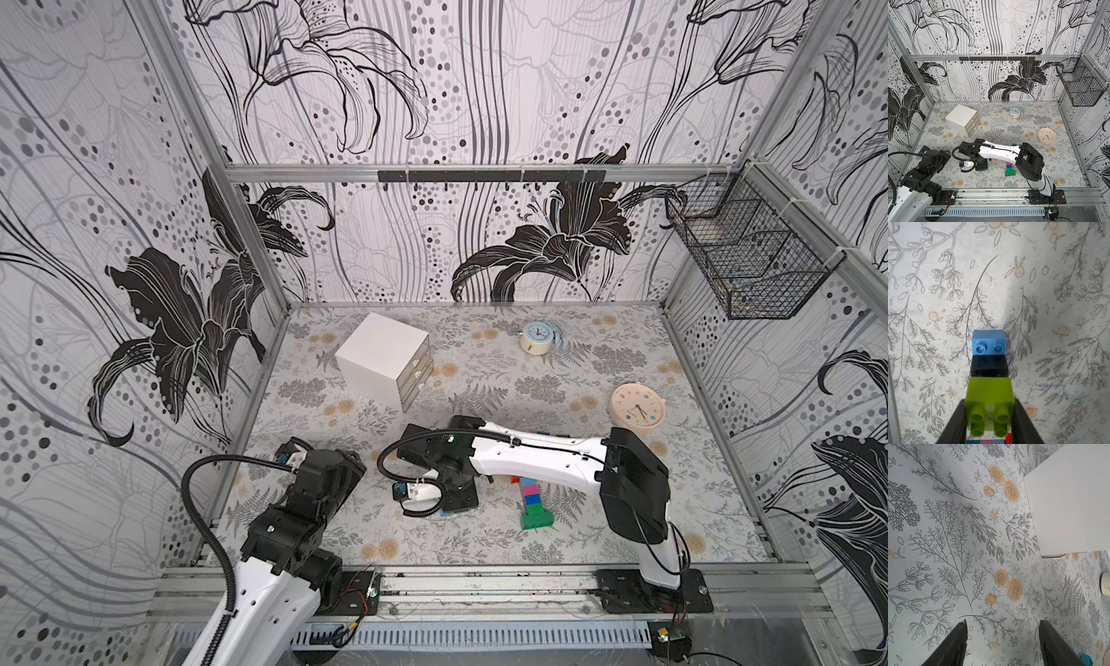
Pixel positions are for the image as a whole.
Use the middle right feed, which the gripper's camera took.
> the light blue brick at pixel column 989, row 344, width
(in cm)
approximately 3.2 centimeters
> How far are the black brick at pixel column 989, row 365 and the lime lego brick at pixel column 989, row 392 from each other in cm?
approximately 2.8 centimeters
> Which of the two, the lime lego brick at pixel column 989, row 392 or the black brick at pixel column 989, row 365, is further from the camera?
the black brick
